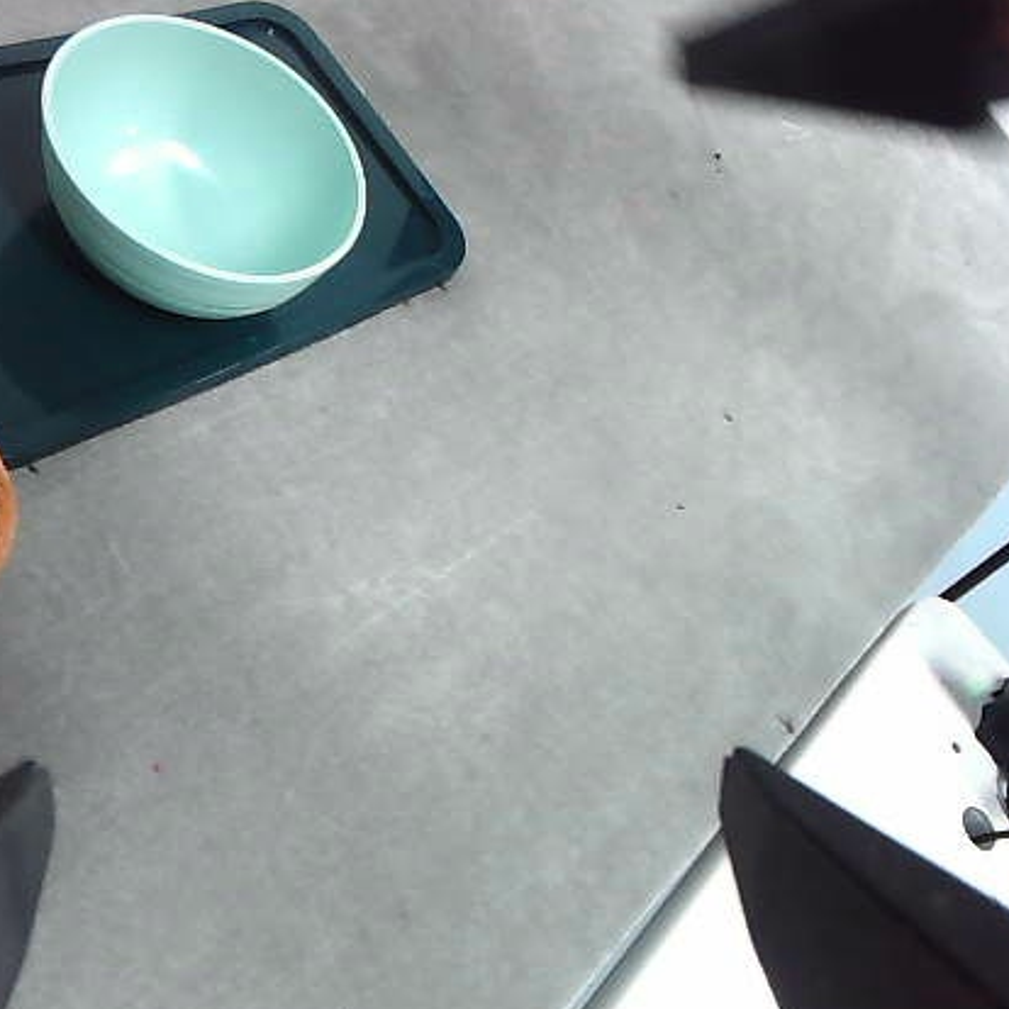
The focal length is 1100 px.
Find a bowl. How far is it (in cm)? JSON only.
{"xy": [208, 184], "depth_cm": 46.1}
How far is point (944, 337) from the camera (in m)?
0.695
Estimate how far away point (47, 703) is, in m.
0.345
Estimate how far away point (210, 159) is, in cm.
46.1
